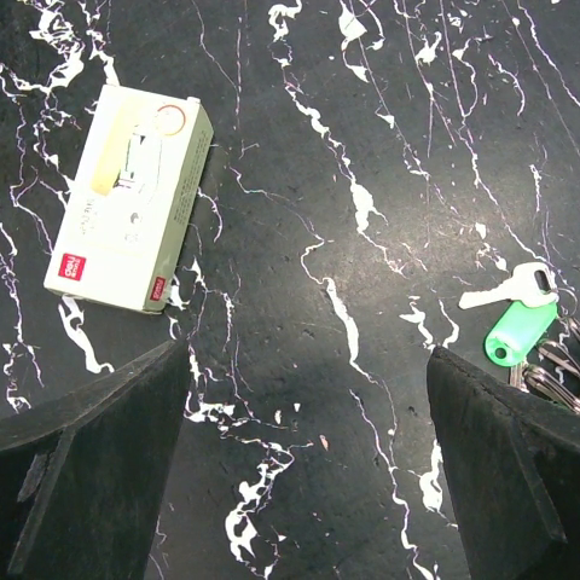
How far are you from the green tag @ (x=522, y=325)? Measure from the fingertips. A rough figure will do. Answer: Approx. 16 cm
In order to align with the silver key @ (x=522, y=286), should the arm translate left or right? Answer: Right
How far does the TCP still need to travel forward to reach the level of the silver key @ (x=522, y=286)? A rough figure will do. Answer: Approx. 9 cm
